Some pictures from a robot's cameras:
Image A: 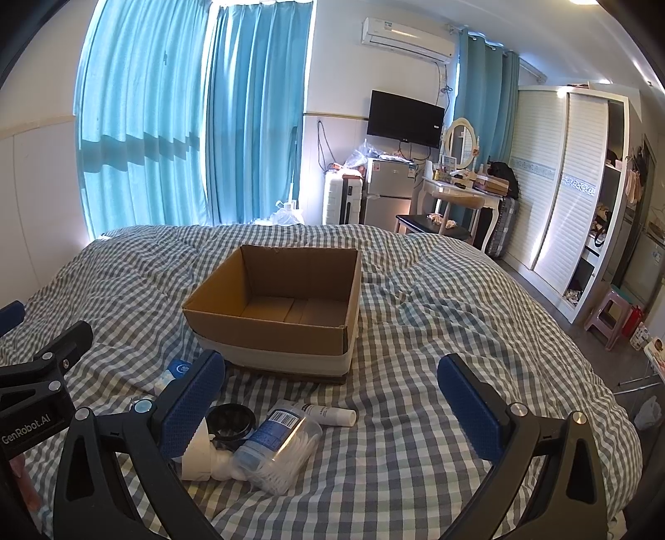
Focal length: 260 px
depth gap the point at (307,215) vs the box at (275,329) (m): 2.162
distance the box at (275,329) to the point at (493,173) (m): 2.820
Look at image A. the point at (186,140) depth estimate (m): 1.539
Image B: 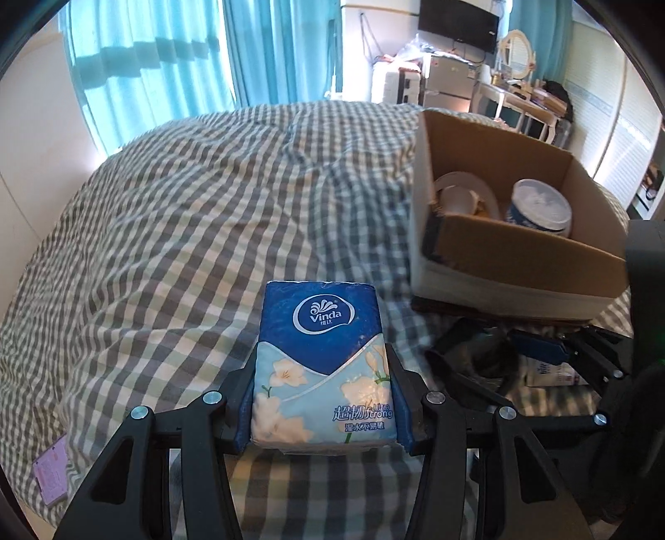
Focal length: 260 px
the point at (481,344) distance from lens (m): 0.162
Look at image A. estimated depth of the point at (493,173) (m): 2.152
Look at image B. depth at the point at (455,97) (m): 1.324
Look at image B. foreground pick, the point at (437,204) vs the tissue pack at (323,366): tissue pack at (323,366)
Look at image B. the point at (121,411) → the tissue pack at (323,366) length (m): 0.110
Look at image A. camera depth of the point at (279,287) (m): 0.477
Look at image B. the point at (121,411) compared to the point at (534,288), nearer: point at (121,411)
